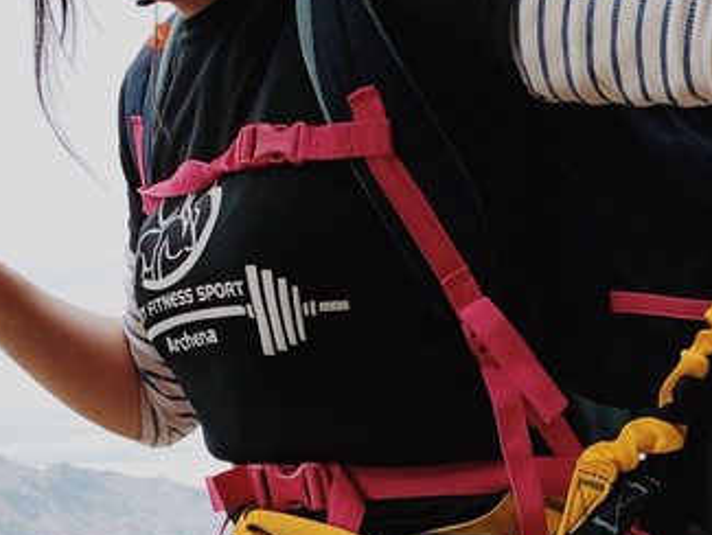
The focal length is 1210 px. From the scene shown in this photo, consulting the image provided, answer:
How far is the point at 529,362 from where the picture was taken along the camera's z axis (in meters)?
0.86

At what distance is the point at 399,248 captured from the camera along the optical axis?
86 cm

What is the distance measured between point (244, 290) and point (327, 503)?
183mm

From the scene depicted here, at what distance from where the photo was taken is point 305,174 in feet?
2.90

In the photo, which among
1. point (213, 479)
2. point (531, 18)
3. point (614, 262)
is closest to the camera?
point (531, 18)

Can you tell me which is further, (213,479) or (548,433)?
(213,479)

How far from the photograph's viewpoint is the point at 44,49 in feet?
3.98

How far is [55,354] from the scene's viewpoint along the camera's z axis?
136 cm

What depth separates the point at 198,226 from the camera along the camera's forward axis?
0.97m

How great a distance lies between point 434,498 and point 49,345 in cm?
60

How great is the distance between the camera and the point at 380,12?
0.85 meters

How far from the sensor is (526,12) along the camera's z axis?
736mm

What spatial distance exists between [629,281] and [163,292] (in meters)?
0.38

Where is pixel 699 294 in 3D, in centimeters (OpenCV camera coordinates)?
(24, 2, 85)

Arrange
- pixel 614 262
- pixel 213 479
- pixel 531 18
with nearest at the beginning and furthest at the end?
pixel 531 18, pixel 614 262, pixel 213 479

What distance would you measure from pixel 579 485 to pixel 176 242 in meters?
0.38

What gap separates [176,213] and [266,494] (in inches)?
9.8

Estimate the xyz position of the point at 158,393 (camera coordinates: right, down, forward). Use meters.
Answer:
(-0.22, 0.14, 1.39)

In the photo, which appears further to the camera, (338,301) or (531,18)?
(338,301)

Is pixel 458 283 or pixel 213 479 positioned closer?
pixel 458 283

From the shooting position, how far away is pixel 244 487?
42.1 inches

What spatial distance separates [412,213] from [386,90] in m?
0.09

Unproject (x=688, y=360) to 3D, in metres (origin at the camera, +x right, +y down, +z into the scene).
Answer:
(0.22, 0.06, 0.81)
